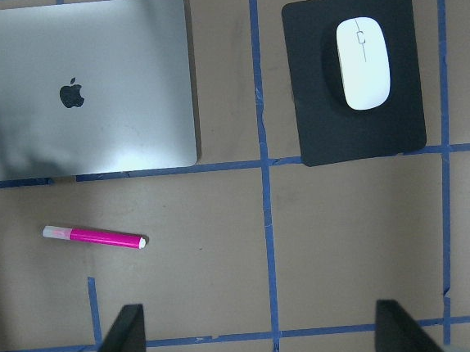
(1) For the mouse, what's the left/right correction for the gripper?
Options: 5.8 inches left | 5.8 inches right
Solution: 5.8 inches right
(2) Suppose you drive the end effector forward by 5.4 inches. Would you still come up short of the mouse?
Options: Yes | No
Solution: Yes
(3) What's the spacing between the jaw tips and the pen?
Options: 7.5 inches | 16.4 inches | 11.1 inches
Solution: 16.4 inches
